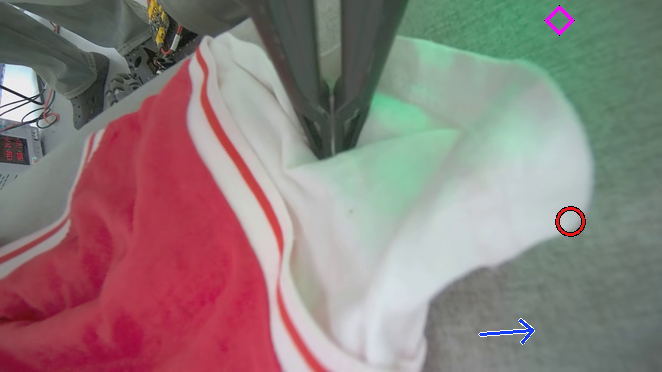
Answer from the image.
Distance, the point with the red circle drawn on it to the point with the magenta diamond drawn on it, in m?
0.066 m.
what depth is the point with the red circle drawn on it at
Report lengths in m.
0.061 m.
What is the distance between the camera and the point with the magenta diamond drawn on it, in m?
0.077 m.
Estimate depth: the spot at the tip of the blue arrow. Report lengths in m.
0.060 m.
